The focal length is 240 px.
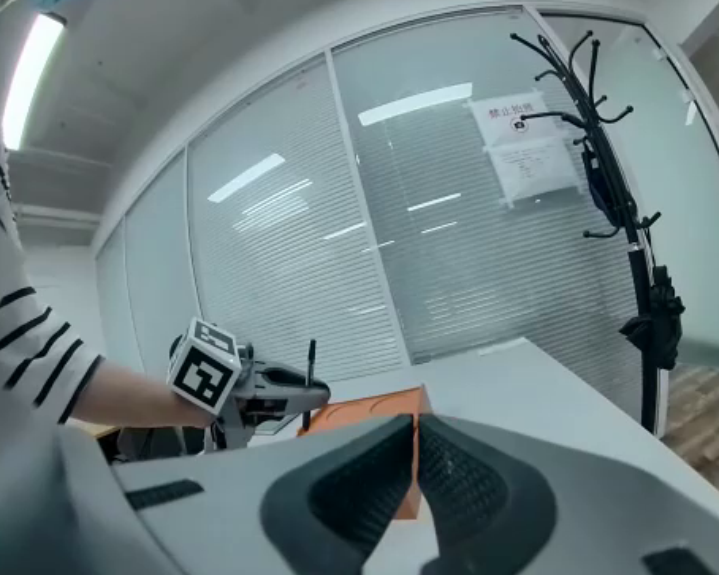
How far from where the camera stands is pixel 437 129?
0.856 meters

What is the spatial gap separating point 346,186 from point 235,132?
2.948 ft

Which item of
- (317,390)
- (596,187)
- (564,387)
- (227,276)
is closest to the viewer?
(317,390)

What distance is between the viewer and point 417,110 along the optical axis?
885 millimetres

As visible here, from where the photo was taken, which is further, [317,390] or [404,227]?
[404,227]

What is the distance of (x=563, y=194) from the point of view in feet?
2.234

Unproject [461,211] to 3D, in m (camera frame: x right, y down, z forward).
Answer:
(0.382, -0.298, 0.835)

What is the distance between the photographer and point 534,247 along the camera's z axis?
73.7 cm

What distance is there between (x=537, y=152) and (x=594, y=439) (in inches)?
38.58

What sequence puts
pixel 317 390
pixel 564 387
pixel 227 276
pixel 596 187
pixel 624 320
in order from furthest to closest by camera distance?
1. pixel 227 276
2. pixel 624 320
3. pixel 596 187
4. pixel 564 387
5. pixel 317 390

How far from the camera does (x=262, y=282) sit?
3.826 feet

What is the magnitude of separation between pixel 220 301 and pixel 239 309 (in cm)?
15.6

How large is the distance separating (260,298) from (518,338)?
1164mm

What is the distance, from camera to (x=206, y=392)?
0.776 ft

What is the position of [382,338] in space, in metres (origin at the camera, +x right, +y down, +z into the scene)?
(0.089, 0.206, 0.951)

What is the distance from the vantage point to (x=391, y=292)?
0.932 metres

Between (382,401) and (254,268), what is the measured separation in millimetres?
961

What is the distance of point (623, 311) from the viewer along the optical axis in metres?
0.593

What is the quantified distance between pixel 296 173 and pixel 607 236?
125.5 centimetres

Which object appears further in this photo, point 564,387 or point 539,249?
point 539,249

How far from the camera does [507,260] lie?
30.60 inches

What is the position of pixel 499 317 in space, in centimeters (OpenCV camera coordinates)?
(52.5, 11.5, 79.3)

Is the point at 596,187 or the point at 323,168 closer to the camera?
the point at 596,187
